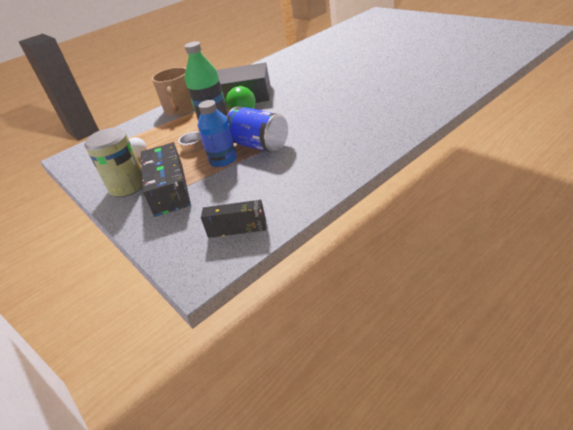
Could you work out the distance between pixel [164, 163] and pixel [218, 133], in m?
0.11

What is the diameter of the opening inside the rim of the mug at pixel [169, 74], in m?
0.08

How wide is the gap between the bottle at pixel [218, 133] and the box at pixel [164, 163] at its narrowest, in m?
0.05

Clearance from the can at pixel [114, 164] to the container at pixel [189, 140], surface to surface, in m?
0.10

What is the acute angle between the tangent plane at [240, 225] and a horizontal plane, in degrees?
90

